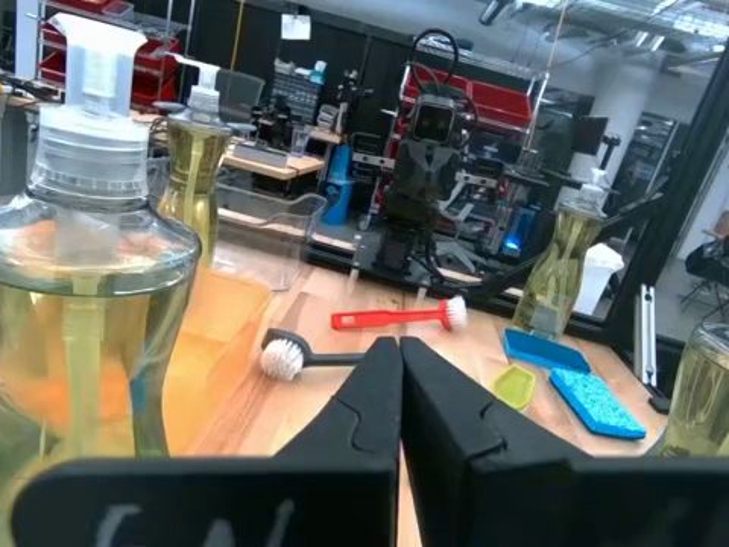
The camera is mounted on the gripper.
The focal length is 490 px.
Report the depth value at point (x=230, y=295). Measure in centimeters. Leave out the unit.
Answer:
46.9
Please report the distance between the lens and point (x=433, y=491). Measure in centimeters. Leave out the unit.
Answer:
7.7
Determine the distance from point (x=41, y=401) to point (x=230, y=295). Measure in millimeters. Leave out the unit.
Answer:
333
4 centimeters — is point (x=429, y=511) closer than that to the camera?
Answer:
No
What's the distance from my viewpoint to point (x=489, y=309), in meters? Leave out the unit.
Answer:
0.768
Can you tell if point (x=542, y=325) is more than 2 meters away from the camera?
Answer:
No
